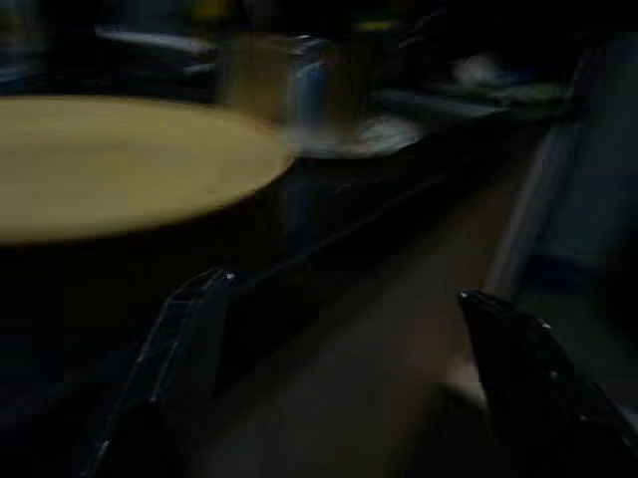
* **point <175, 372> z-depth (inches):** 3
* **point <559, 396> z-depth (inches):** 3
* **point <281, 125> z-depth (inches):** 12
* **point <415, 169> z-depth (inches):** 11
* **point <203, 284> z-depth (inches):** 4
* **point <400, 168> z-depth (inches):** 11
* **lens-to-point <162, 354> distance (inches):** 3
